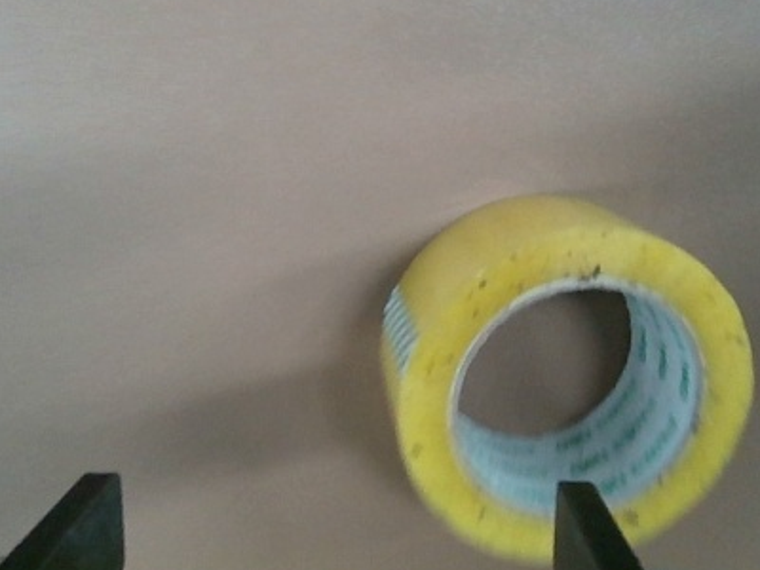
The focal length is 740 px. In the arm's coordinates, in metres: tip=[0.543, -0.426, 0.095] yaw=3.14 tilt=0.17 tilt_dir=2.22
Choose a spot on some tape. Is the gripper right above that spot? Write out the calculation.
Tape: pixel (550, 234)
Going straight down, the gripper lands at: (326, 356)
Error right in the image ≈ 0.064 m
Error up in the image ≈ 0.052 m
Image right, in the arm's axes = (cos(yaw), sin(yaw)) = (cos(3.14), sin(3.14)) = (-1.000, 0.002)
Image up, in the arm's axes = (-sin(yaw), cos(yaw)) = (-0.002, -1.000)
Move = error right * image right + error up * image up = 0.064 * (-1.000, 0.002) + 0.052 * (-0.002, -1.000) = (-0.064, -0.052) m
Target = tip + move = (0.543, -0.426) + (-0.064, -0.052) = (0.479, -0.478) m
Distance to move = sqrt((-0.064)^2 + (-0.052)^2) = 0.082 m
Lined up (within 0.02 m)? 0.082 >= 0.02, so no
